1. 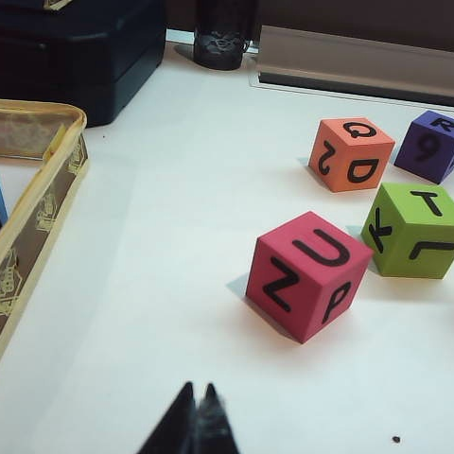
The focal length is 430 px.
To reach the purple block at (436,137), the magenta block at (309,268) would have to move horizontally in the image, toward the right.
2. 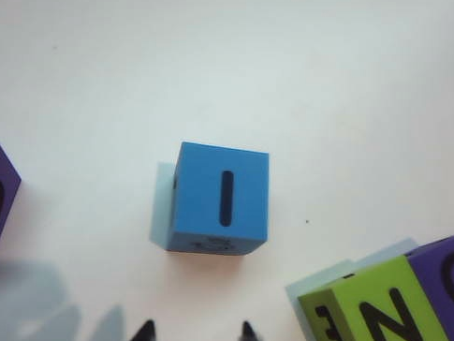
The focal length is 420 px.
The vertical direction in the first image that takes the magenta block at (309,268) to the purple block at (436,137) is up.
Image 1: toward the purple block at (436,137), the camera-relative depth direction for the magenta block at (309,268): farther
